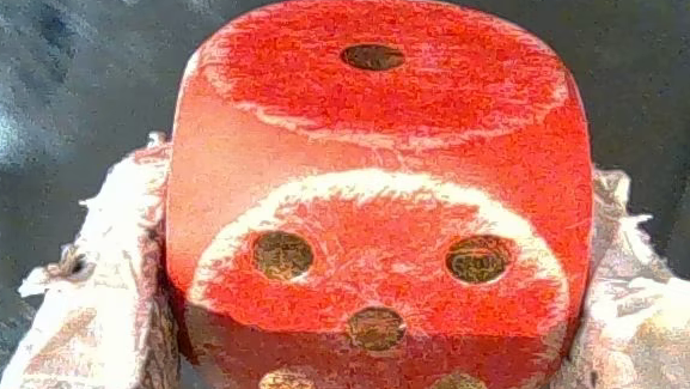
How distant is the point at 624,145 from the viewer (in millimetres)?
206

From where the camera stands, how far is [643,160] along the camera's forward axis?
20.8 centimetres

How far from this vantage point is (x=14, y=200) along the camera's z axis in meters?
0.212

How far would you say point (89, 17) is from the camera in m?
0.195

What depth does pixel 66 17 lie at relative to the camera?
195mm

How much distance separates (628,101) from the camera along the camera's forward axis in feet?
0.666

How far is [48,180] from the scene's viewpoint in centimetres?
21.0

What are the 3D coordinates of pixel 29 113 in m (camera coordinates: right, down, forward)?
(-0.086, -0.022, 0.204)

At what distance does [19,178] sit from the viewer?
0.210m

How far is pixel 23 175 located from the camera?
8.26 inches
